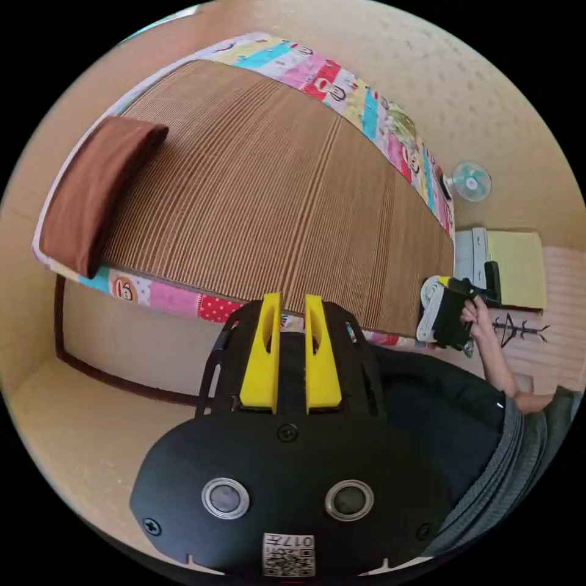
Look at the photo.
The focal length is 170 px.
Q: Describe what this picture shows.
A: A fisheye view from a gripper shows a bed with a brown striped mat, a brown pillow and colourful edging, while a person's hand holds another black and yellow device at the right.
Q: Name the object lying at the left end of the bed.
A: A brown pillow
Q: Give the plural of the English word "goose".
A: Geese
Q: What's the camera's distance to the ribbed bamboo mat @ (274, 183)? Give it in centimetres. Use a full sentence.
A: By my estimate, the ribbed bamboo mat @ (274, 183) is 43.5 centimeters from the camera.
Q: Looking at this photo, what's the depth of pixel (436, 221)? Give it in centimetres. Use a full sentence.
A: From the lens, pixel (436, 221) is about 88.0 centimeters away.
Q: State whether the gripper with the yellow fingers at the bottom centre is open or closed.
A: Open
